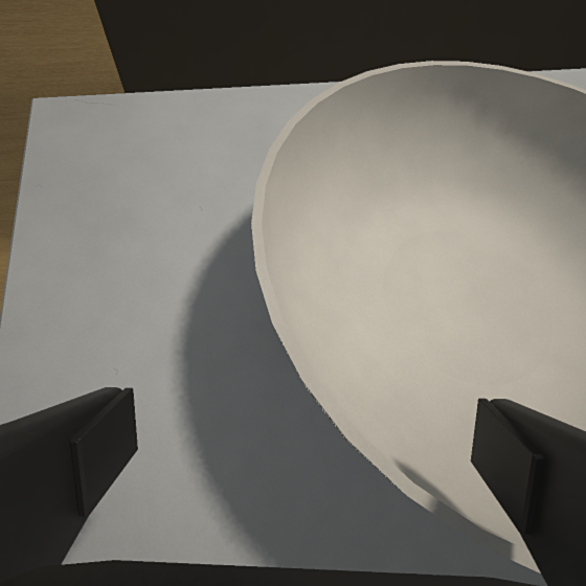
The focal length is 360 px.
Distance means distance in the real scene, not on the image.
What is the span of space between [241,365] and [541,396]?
116 millimetres

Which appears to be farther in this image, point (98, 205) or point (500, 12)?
point (500, 12)

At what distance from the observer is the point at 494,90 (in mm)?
164

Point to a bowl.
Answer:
(431, 267)

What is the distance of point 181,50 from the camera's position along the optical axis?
20.13 inches

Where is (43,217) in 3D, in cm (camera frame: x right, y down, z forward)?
(-11.2, -3.4, 16.2)

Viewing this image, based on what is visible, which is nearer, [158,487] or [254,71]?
[158,487]

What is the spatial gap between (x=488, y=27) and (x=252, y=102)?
595mm

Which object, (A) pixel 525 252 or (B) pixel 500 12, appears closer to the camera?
(A) pixel 525 252

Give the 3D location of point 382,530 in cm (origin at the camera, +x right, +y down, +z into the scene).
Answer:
(2.9, 7.7, 11.7)

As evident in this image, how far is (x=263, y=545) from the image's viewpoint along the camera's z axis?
0.368 feet

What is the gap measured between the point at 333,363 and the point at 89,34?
206.7 cm

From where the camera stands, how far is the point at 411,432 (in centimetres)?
11.6

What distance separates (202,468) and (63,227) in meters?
0.120

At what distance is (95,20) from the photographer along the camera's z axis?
1631 mm

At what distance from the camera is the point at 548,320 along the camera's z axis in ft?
0.511

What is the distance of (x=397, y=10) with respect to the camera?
1.742ft

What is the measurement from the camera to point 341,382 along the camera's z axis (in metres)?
0.116
